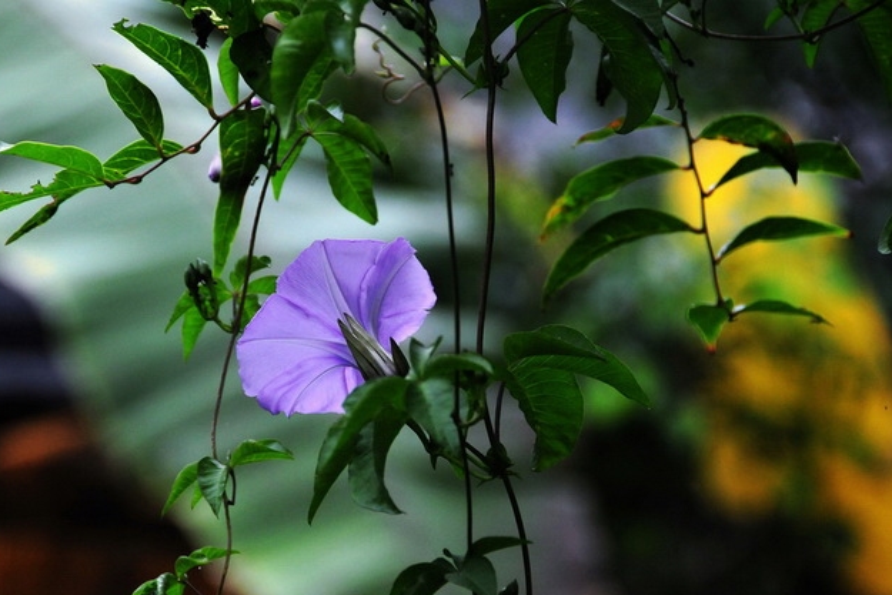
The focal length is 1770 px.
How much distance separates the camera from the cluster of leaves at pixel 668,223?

62.2 centimetres.

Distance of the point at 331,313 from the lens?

56.2 centimetres.

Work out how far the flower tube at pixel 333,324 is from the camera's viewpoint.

56.2 centimetres.

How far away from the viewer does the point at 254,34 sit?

51.9 centimetres.

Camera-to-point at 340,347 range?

56.6 centimetres.

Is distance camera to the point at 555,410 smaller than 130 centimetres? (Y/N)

Y.

